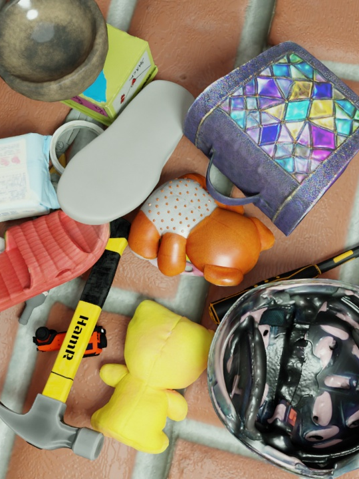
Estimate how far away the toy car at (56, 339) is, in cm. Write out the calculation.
Edge pixels: (33, 342), (106, 340)
True size parallel to the image plane: about 10.3 cm
Apparent size = sqrt((106 - 33)^2 + (342 - 340)^2) = 73 px
Focal length: about 610 px
Depth = focal length * true size / apparent size = 610 * 10.3 / 73 = 86.1 cm
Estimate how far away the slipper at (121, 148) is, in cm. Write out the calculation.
Edge pixels: (68, 216), (192, 95)
True size parallel to the image plane: about 24.7 cm
Apparent size = sqrt((192 - 68)^2 + (216 - 95)^2) = 173 px
Depth = focal length * true size / apparent size = 610 * 24.7 / 173 = 87.1 cm
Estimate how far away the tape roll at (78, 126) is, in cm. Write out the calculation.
Edge pixels: (96, 124), (53, 167)
True size parallel to the image plane: about 9.1 cm
Apparent size = sqrt((96 - 53)^2 + (167 - 124)^2) = 61 px
Depth = focal length * true size / apparent size = 610 * 9.1 / 61 = 91.0 cm
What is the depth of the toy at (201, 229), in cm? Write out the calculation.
Edge pixels: (147, 197), (246, 273)
True size parallel to the image plane: about 17.1 cm
Apparent size = sqrt((246 - 147)^2 + (273 - 197)^2) = 125 px
Depth = focal length * true size / apparent size = 610 * 17.1 / 125 = 83.4 cm
